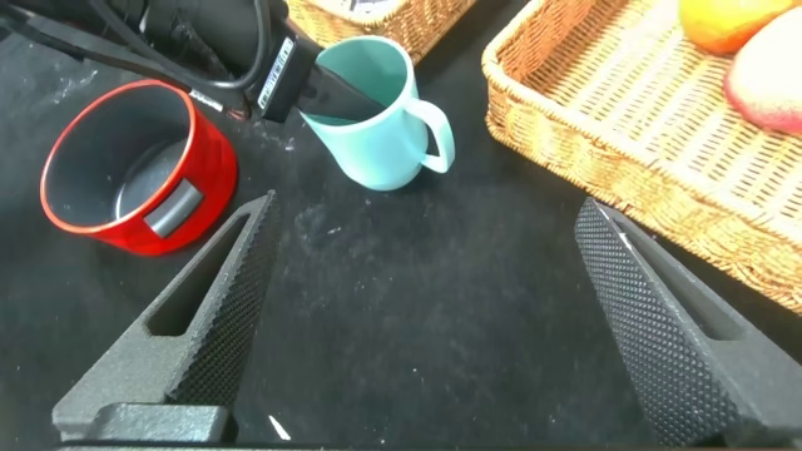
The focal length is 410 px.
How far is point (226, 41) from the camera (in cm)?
22.0
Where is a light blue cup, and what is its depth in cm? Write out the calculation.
Location: (377, 145)
Edges: (327, 146), (416, 92)
Size in the image = √((416 - 327)² + (146 - 92)²) = 104 px
Real size ≈ 6.8 cm
Depth = focal length × real size / size in the image = 410 × 6.8 / 104 = 26.8 cm
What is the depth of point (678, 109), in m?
0.30
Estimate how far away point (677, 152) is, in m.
0.29
